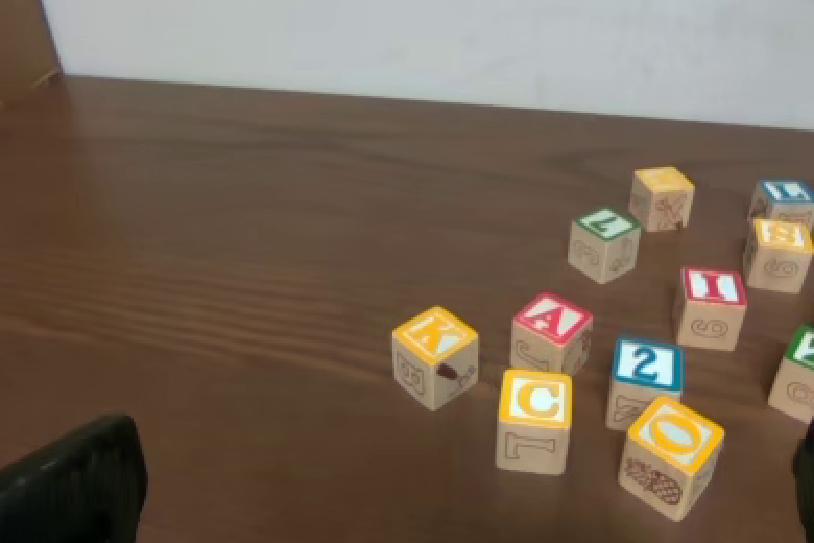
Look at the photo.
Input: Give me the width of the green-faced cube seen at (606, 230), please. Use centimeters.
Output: 3.9 cm
